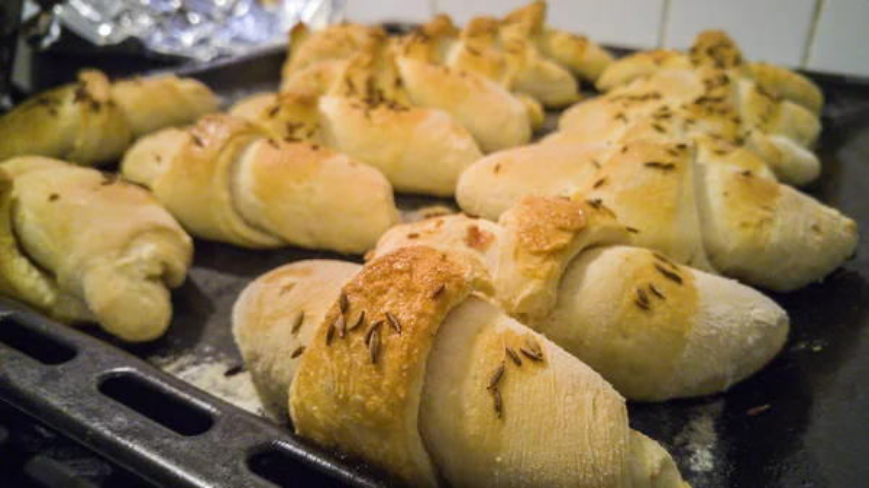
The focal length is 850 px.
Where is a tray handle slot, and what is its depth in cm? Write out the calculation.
Position in the image: (157, 403)
Endpoints: (103, 378), (210, 429)
Apparent size = sqrt((210 - 103)**2 + (429 - 378)**2) = 119 px
Actual size ~ 3.2 cm
Distance from the camera = focal length * actual size / apparent size = 850 * 3.2 / 119 = 22.9 cm
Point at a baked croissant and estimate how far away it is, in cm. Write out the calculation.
Position in the image: (613, 299)
Endpoints: (399, 226), (766, 362)
Apparent size = sqrt((766 - 399)**2 + (362 - 226)**2) = 391 px
Actual size ~ 11.0 cm
Distance from the camera = focal length * actual size / apparent size = 850 * 11.0 / 391 = 23.9 cm
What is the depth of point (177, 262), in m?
0.28
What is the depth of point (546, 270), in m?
0.23
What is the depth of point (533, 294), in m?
0.23
